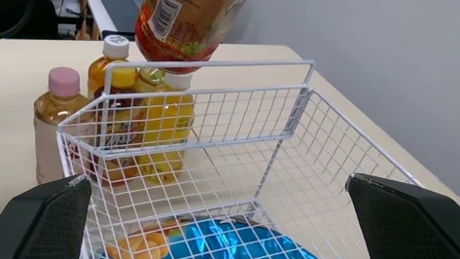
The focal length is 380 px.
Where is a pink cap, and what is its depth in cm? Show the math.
Location: (62, 78)
Endpoints: (49, 82), (79, 82)
Apparent span = 79 - 49 = 30 px
Actual span ≈ 2.9 cm
Depth = focal length × actual span / apparent span = 380 × 2.9 / 30 = 36.7 cm
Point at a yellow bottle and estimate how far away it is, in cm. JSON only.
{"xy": [115, 44], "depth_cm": 44.3}
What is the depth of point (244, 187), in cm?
52.5
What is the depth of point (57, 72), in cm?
37.5
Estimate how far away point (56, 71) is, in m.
0.376
